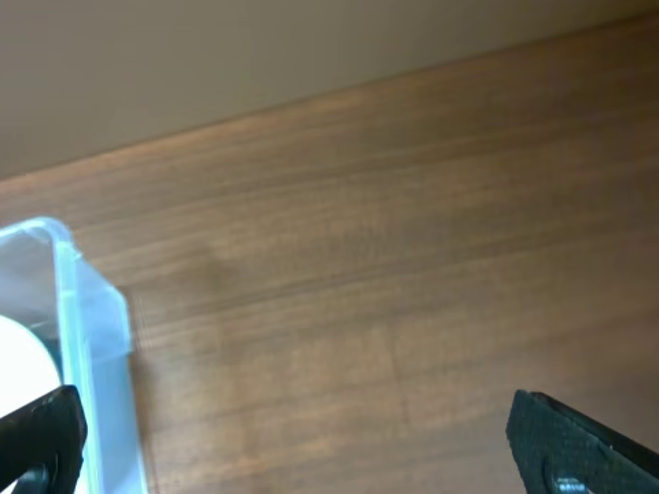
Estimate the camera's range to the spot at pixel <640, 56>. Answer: ~54.4 cm
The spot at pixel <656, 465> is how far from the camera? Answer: ~6.5 cm
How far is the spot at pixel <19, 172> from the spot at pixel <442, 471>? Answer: ~56.6 cm
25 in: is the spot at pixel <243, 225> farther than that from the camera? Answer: no
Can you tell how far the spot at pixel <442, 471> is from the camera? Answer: ~38.3 cm
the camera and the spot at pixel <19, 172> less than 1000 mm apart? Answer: yes
